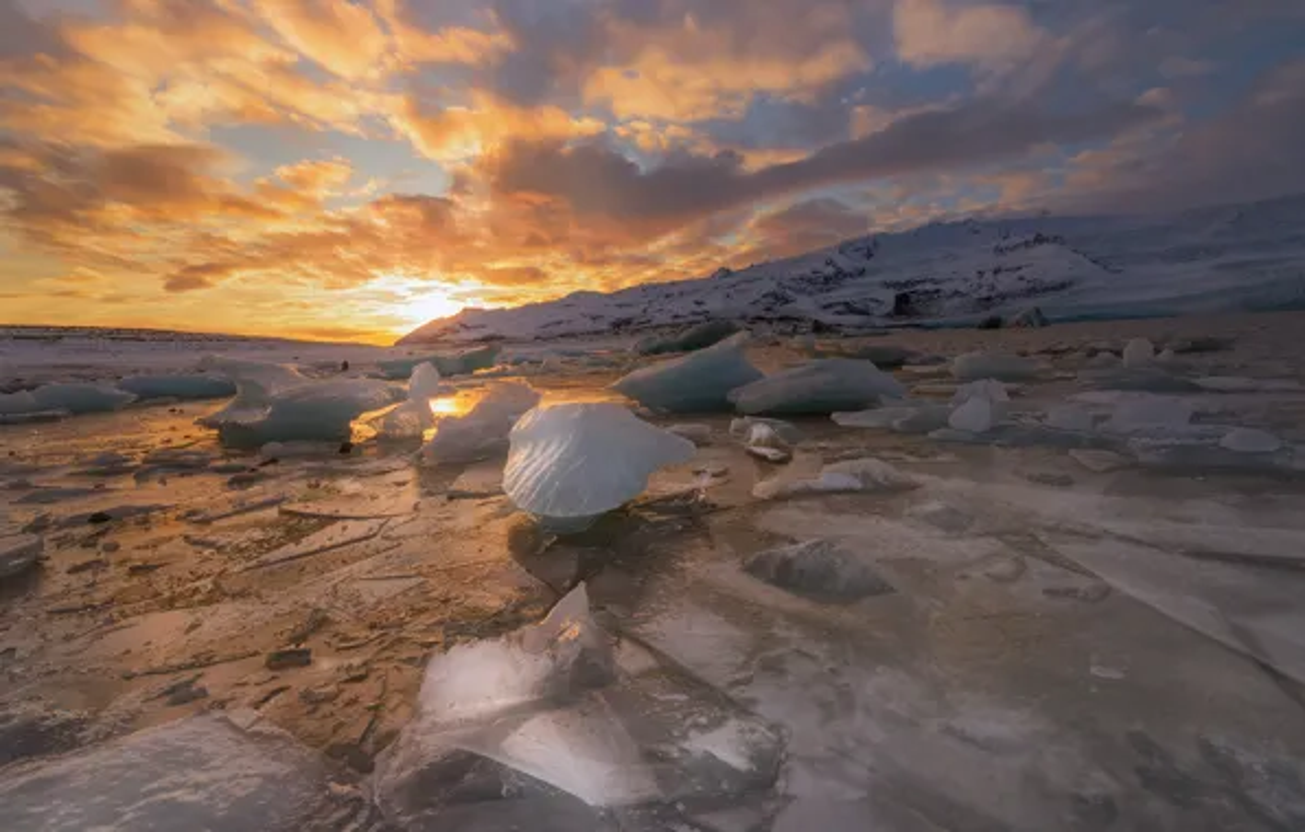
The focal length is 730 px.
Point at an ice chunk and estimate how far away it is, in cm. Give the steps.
Position in the image: (520, 666)
Opposite edges: (421, 703), (607, 636)
Size in pixels = √((607 - 421)² + (703 - 636)²) = 198 px
Physical size ≈ 51.5 cm
Distance = focal length · physical size / size in pixels = 730 · 51.5 / 198 = 189.9 cm
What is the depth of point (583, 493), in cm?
285.0
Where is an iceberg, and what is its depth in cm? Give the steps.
Position in the image: (585, 460)
Opposite edges: (504, 478), (693, 443)
Size in pixels = √((693 - 504)² + (478 - 443)²) = 192 px
Physical size ≈ 78.6 cm
Distance = focal length · physical size / size in pixels = 730 · 78.6 / 192 = 298.8 cm
